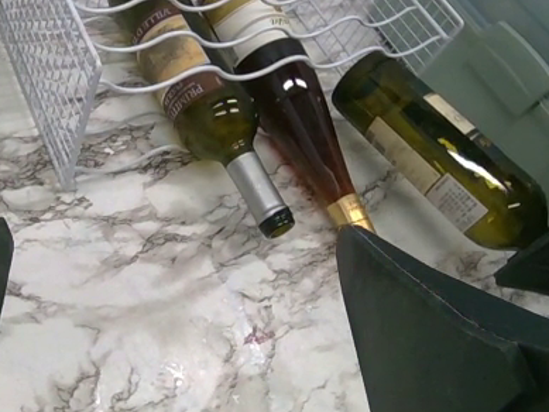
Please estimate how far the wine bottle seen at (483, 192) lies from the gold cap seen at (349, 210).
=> 110 millimetres
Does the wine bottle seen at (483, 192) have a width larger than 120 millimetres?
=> no
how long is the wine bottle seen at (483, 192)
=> 216 millimetres
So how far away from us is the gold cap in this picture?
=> 485 millimetres
